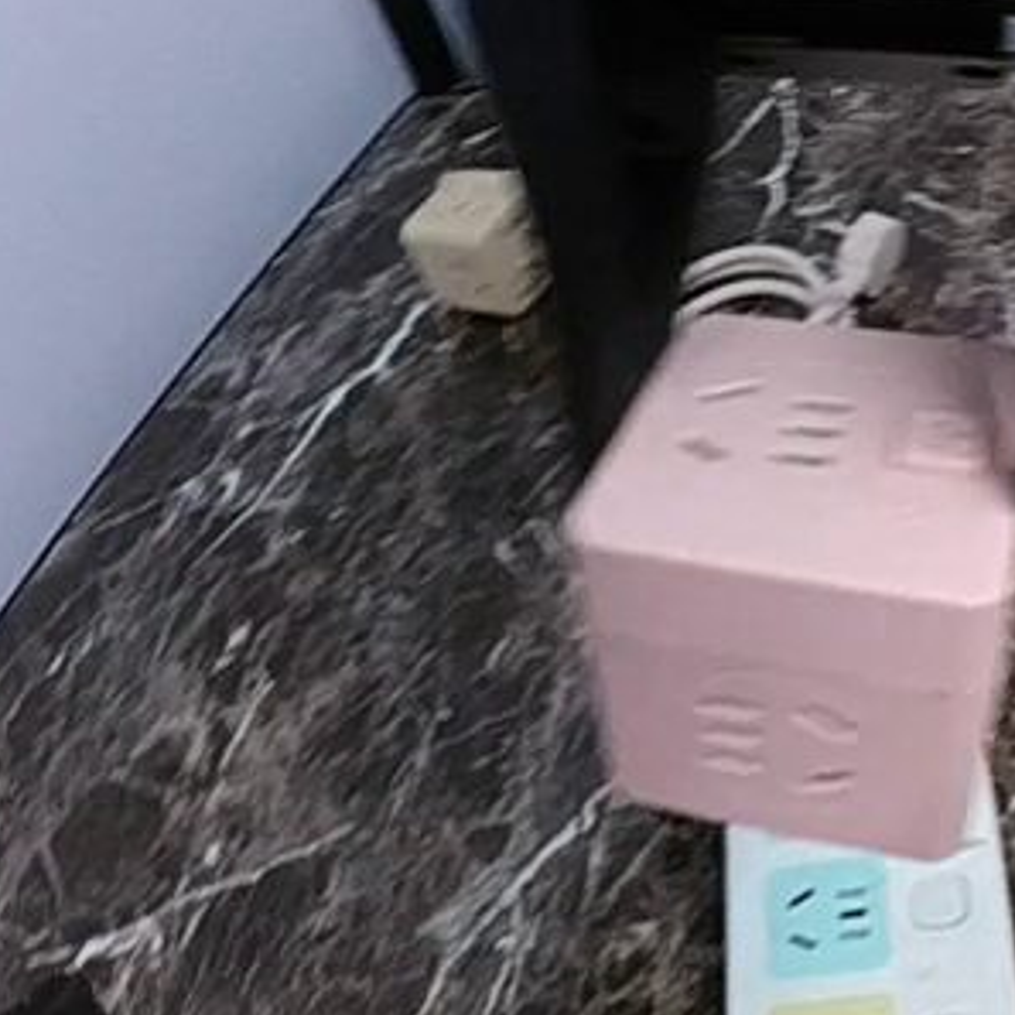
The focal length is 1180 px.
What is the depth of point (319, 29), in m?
0.799
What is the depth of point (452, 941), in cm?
36.2
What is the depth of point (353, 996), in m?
0.358
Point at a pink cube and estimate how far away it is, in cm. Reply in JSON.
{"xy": [797, 524], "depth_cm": 15.0}
